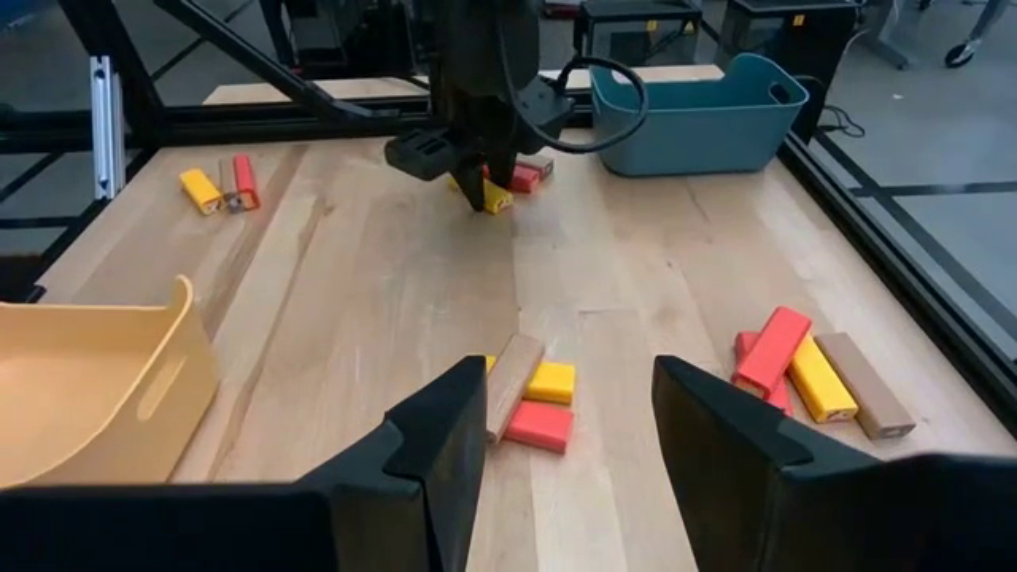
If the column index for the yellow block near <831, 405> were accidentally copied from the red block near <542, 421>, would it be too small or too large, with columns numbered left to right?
too small
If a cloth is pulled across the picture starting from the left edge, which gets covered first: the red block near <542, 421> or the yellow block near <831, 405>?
the red block
